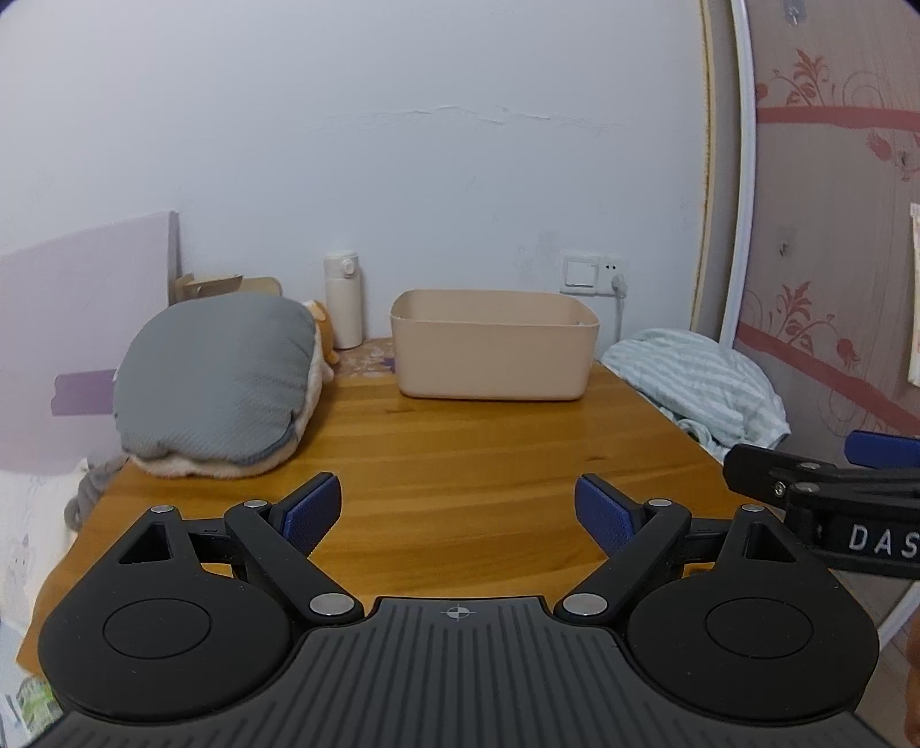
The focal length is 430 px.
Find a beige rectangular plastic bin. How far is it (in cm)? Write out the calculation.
Pixel: (494, 359)
Opposite edges: (393, 343), (595, 347)
Size in pixels = √((595 − 393)² + (347 − 343)²) = 202 px
Real size ≈ 27.8 cm
Depth = focal length × real size / size in pixels = 430 × 27.8 / 202 = 59.2 cm
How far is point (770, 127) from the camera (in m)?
0.636
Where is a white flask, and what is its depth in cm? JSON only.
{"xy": [342, 301], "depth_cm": 75.3}
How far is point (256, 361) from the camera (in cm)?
45.5
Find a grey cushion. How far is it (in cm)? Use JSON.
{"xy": [218, 373], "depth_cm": 43.1}
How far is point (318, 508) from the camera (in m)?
0.121
